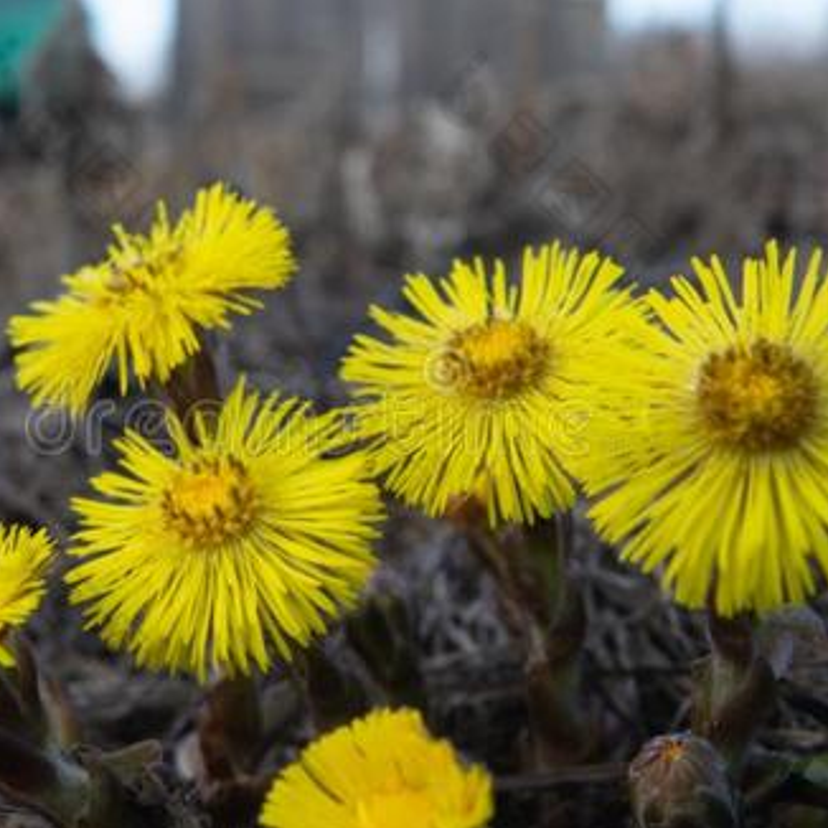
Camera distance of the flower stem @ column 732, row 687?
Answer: 132 mm
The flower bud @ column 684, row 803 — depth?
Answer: 123 mm
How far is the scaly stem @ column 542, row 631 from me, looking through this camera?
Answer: 148 mm
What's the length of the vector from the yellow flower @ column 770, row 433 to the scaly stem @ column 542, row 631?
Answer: 35 mm
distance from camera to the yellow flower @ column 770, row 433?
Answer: 124 mm
